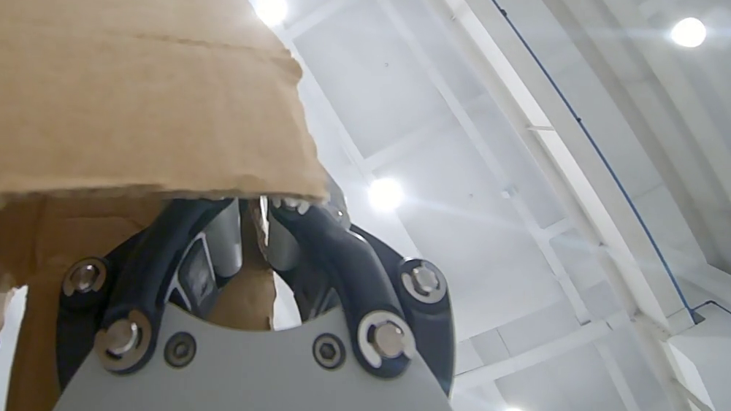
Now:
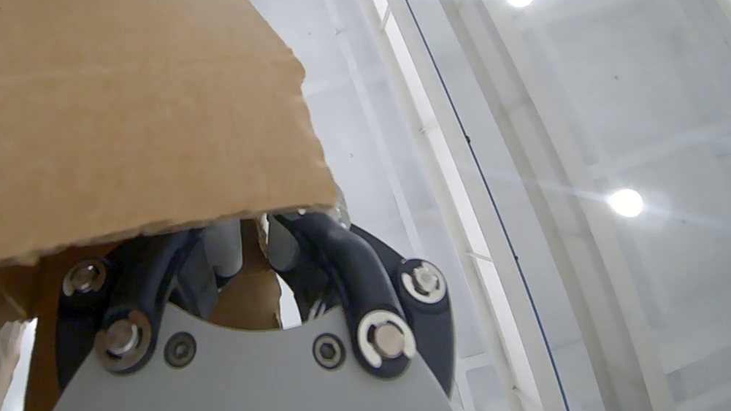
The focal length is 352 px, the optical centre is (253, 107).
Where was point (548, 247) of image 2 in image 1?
[612, 100]
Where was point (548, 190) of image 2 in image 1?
[601, 42]
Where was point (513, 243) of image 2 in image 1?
[573, 106]
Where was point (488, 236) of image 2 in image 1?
[545, 105]
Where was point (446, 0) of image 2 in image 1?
out of view
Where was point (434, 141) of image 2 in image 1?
[468, 24]
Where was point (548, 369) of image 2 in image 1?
[633, 219]
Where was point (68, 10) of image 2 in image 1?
moved
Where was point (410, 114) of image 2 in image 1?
[436, 4]
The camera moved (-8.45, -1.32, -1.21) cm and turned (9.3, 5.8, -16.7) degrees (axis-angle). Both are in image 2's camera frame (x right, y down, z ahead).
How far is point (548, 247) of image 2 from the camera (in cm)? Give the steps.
Same point in image 1: (612, 100)
Lens distortion: too large to triangulate
Depth by eye ≈ 409.7 cm
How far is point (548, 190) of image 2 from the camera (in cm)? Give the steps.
Same point in image 1: (601, 42)
Lens distortion: too large to triangulate
Depth by eye ≈ 415.0 cm
